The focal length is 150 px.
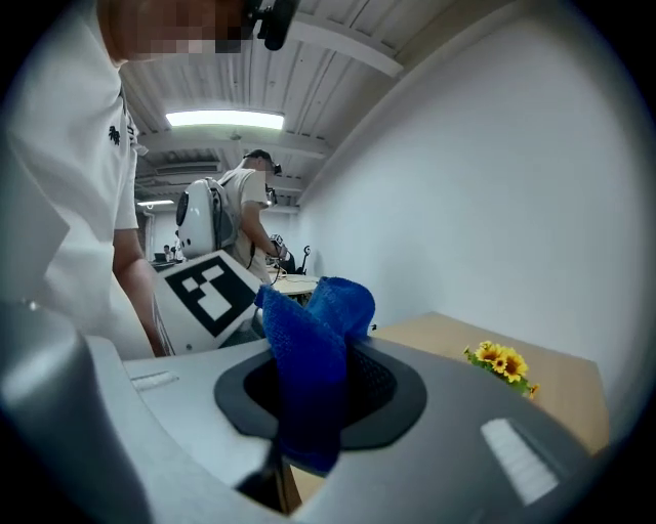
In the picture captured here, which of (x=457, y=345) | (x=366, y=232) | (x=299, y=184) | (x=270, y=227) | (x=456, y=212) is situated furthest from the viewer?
(x=270, y=227)

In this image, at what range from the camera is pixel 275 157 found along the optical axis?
2.488 metres

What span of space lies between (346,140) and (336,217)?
0.997m

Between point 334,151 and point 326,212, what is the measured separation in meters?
0.900

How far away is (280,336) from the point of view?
72 millimetres

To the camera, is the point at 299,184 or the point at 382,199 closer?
the point at 382,199

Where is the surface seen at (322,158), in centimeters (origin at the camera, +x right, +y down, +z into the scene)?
(-10.5, -157.4, 217.0)

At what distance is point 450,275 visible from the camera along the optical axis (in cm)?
77.4

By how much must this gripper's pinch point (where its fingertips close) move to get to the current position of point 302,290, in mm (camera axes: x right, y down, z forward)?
(-237, 242, 1305)

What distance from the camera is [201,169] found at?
225.0 centimetres

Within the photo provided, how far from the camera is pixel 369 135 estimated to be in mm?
1327

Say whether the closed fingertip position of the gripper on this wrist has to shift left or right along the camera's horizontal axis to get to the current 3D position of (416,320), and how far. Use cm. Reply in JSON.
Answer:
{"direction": "right", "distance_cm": 49.7}

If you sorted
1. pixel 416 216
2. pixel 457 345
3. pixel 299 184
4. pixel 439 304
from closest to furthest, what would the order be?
pixel 457 345, pixel 439 304, pixel 416 216, pixel 299 184

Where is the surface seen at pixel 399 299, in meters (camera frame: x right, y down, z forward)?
(0.559, 0.327, 1.151)

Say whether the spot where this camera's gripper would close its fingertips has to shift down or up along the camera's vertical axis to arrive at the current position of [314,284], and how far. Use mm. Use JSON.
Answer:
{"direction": "down", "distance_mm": 220}

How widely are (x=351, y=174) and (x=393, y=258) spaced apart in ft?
3.768

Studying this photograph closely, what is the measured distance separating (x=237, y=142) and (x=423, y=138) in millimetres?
2164

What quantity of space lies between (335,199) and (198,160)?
291.3 centimetres

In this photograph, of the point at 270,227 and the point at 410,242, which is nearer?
the point at 410,242

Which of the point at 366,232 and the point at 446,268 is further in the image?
the point at 366,232

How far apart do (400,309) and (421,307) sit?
0.208 meters

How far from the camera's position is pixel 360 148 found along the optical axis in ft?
4.917

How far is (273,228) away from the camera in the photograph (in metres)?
4.384

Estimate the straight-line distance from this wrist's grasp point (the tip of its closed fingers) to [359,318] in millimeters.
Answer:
31

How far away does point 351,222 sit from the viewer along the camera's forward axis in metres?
1.761

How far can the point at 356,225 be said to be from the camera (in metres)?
1.670

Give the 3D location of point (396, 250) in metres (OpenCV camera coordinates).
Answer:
(0.537, -0.067, 1.180)
